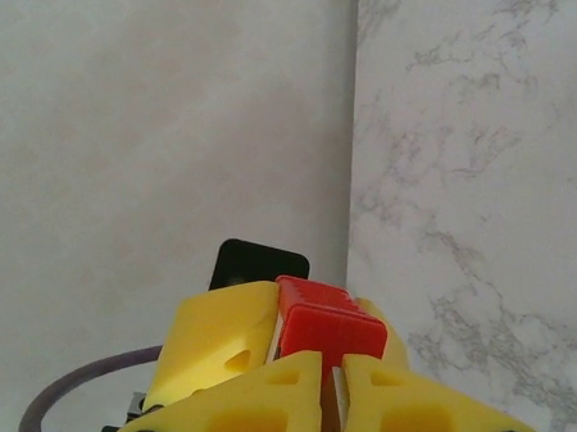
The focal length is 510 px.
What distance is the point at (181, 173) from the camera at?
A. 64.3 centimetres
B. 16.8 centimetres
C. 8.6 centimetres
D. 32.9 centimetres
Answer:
A
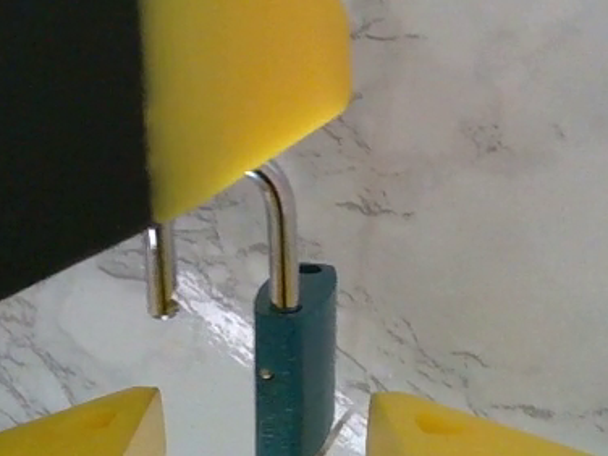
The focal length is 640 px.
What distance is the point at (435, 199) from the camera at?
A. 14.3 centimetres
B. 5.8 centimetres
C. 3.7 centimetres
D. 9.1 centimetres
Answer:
A
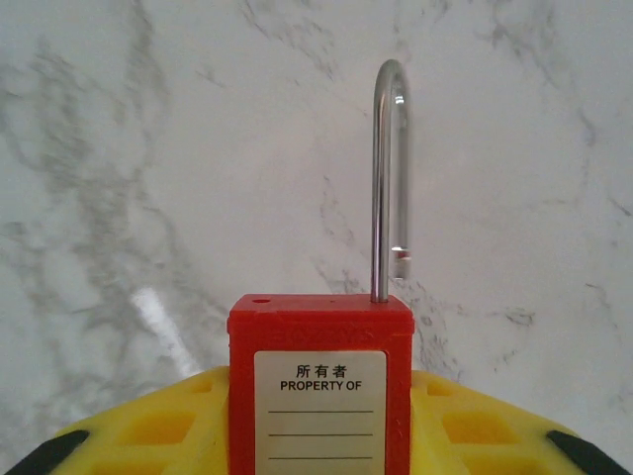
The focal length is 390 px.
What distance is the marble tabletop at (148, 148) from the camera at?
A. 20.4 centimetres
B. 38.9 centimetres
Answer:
A
